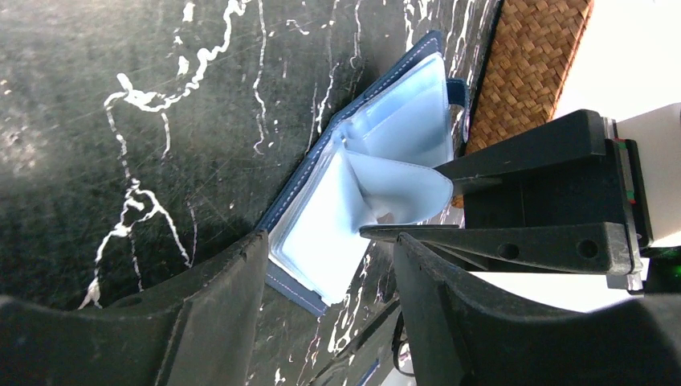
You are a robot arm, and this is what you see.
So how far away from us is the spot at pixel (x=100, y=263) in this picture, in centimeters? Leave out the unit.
9.9
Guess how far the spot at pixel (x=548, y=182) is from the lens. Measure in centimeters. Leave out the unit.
17.7
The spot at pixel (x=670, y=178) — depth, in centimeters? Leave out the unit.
15.1
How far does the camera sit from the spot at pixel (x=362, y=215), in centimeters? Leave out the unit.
21.2
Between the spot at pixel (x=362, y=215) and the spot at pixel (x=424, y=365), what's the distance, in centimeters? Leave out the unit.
11.8
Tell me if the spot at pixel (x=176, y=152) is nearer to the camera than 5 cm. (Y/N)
N
